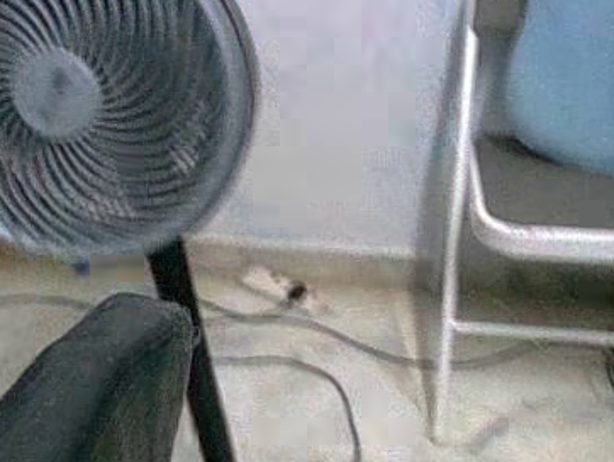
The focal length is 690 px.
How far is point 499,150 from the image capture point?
41.06 inches

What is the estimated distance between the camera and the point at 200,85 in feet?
1.649

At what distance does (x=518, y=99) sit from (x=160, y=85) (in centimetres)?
66.7

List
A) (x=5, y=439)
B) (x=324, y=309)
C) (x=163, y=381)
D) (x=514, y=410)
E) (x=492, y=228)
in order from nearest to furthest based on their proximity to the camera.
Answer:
1. (x=5, y=439)
2. (x=163, y=381)
3. (x=492, y=228)
4. (x=514, y=410)
5. (x=324, y=309)

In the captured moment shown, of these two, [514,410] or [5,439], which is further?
[514,410]

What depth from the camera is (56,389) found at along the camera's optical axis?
6.9cm

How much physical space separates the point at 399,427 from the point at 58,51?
2.501 feet

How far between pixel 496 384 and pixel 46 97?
0.856 m

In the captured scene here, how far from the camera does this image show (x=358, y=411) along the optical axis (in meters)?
1.072

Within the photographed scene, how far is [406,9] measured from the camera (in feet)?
3.715

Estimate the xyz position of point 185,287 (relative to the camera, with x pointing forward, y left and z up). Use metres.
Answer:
(0.686, 0.118, -0.057)

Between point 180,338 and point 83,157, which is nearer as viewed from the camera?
point 180,338

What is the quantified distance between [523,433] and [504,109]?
515 millimetres

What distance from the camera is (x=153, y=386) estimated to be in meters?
0.083

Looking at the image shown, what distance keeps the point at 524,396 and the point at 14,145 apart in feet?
2.820

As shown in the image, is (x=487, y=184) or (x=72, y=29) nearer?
(x=72, y=29)

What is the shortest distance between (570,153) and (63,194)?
2.402 feet

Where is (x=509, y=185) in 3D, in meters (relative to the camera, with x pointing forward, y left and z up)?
(0.953, -0.285, 0.062)

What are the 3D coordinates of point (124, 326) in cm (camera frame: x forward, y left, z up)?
(8.3, 2.2, -1.2)

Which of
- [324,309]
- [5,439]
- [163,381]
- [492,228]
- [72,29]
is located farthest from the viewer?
[324,309]

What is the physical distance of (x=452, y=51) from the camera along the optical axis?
1151 mm

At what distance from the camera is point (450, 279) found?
1.024 m

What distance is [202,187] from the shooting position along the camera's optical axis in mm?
515
